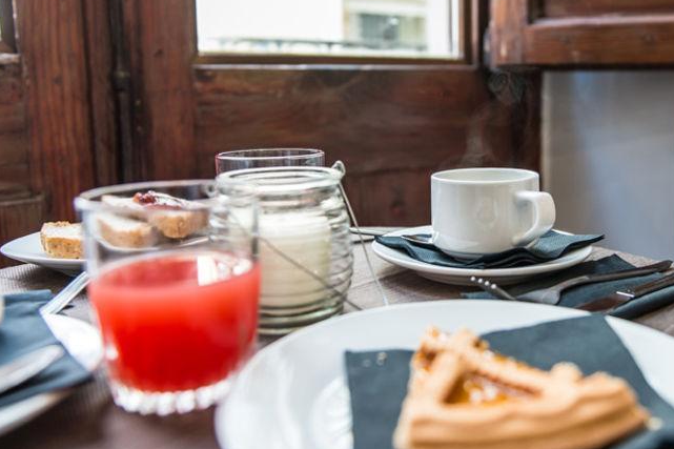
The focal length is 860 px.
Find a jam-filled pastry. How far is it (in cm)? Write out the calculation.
Pixel: (504, 411)
Endpoints: (403, 409), (647, 417)
Span in the image = √((647 − 403)² + (417 − 409)²) = 244 px
Physical span ≈ 9.4 cm
Depth = focal length × physical span / span in the image = 860 × 9.4 / 244 = 33.1 cm
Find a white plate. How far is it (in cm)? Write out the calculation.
Pixel: (469, 272)
Endpoints: (374, 253), (587, 258)
Span in the image = √((587 − 374)² + (258 − 253)²) = 213 px
Physical span ≈ 14.6 cm
Depth = focal length × physical span / span in the image = 860 × 14.6 / 213 = 58.9 cm
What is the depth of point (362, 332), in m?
0.449
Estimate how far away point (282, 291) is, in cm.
49.7
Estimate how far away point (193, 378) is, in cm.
40.5
